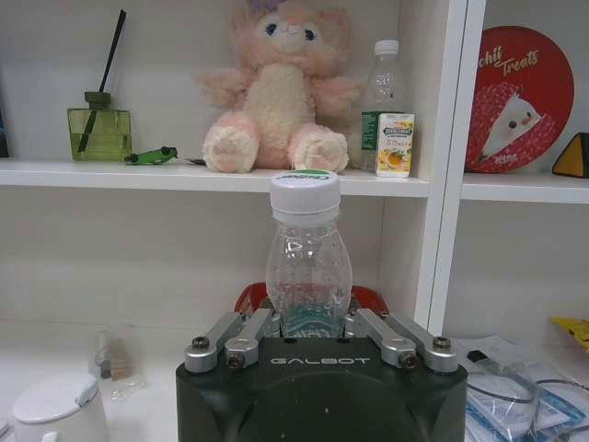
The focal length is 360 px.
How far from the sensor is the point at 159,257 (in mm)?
712

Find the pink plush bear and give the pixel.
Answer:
[281,87]

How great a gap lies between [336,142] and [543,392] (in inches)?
19.09

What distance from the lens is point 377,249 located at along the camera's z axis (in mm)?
688

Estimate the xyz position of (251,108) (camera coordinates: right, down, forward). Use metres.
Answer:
(-0.056, -0.168, 0.520)

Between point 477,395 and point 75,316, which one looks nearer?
point 477,395

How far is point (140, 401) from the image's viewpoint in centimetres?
53.9

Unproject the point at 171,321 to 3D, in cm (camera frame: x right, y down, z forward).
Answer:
(-24.5, 20.2, 74.1)

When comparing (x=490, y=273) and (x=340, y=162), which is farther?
(x=490, y=273)

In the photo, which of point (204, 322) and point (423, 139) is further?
point (204, 322)

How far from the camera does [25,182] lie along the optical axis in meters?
0.440

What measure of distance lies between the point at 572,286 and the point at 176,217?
0.775 m

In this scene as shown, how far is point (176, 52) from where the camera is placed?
621mm

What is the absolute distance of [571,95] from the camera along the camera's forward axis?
53.9 cm

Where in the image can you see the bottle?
(307,259)

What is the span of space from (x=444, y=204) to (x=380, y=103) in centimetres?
16.8

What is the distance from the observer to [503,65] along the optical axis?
21.07 inches

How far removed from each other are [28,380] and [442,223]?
2.212 ft

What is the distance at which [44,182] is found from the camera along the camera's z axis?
1.446 feet
